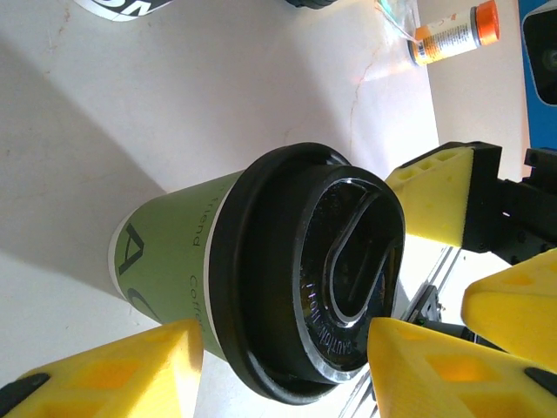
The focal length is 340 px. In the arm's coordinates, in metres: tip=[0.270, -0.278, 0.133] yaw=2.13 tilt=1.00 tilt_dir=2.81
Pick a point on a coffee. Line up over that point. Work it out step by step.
Coffee: at (261, 278)
Spot straight below the gripper: (284, 335)
Offset right in the image ≈ -0.007 m
Offset up in the image ≈ 0.016 m
Image right, in the arm's axes = (cos(yaw), sin(yaw)) = (cos(2.13), sin(2.13)) = (-0.531, 0.848)
Image up, in the arm's axes = (-sin(yaw), cos(yaw)) = (-0.848, -0.531)
Move = offset right · image right + offset up · image up = -0.007 · (-0.531, 0.848) + 0.016 · (-0.848, -0.531) = (-0.010, -0.014) m
Target = tip + move = (0.270, -0.278) + (-0.010, -0.014) = (0.260, -0.292) m
Distance to move = √((-0.010)² + (-0.014)²) = 0.017 m
Lined up already (within 0.02 m)? 0.017 < 0.02, so yes
